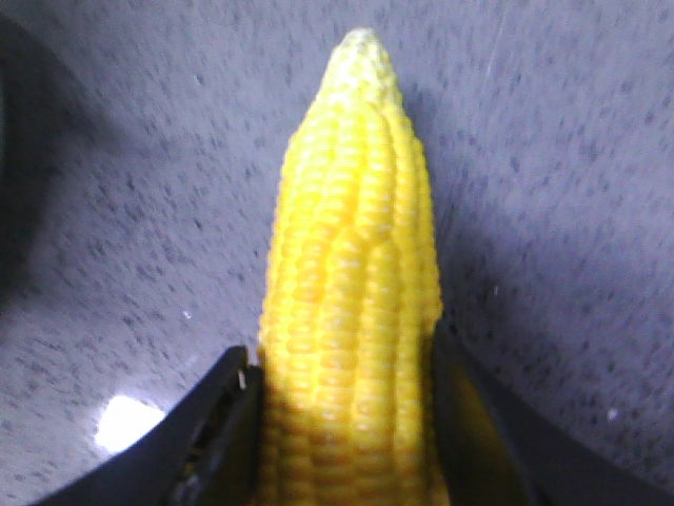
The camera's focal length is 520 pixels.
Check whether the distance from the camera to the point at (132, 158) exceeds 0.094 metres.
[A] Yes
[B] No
[A] Yes
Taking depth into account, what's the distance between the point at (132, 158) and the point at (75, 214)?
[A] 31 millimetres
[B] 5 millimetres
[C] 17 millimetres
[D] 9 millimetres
[A] 31 millimetres
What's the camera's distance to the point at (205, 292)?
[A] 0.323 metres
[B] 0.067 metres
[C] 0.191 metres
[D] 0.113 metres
[C] 0.191 metres
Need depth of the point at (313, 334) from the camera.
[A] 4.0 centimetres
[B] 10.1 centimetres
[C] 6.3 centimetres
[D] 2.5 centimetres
[B] 10.1 centimetres
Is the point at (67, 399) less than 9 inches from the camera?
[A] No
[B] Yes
[B] Yes
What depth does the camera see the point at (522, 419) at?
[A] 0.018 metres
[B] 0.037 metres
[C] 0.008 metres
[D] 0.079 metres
[D] 0.079 metres
